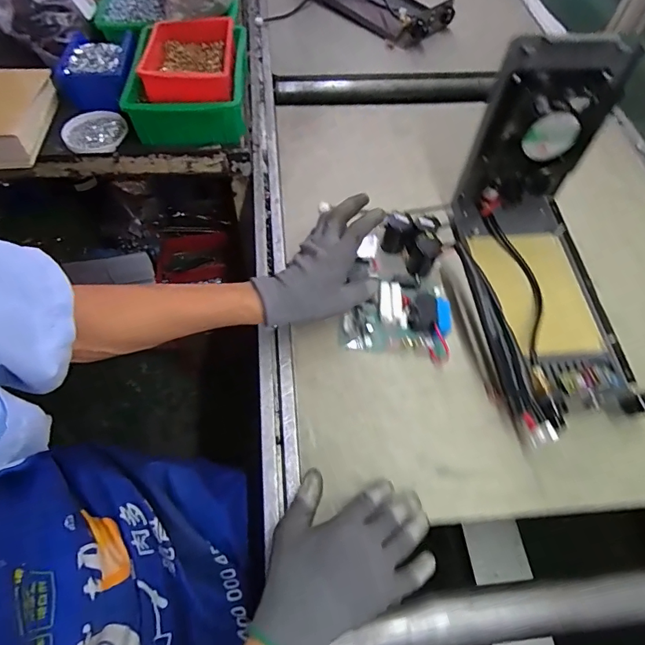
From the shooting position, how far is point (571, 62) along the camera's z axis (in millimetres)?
502

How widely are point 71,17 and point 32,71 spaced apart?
5.07 inches

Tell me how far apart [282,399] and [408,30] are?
80.8cm

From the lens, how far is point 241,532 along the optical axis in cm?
50.6

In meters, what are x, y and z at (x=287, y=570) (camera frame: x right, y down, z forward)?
(-0.030, 0.209, 0.374)

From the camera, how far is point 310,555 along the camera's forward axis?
0.380 meters

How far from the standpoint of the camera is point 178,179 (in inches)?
41.54

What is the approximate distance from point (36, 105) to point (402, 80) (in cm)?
66.1

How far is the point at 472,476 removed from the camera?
0.476m

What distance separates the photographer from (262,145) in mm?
729

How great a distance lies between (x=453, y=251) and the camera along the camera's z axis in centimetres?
59.0

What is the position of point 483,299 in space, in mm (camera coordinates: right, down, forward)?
(188, -27, 525)

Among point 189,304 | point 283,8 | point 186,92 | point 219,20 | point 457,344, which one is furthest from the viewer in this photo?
point 283,8

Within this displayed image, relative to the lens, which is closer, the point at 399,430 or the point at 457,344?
the point at 399,430

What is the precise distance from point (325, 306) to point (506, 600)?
0.345m

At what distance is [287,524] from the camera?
15.85 inches

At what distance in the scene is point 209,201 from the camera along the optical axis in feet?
3.552

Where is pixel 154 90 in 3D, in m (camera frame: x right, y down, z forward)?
(-0.250, -0.344, 0.658)

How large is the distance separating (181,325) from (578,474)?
45.6cm

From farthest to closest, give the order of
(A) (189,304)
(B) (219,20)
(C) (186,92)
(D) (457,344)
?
(B) (219,20) > (C) (186,92) > (D) (457,344) > (A) (189,304)

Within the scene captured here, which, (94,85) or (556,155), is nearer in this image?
(556,155)

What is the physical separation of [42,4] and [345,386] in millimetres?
807
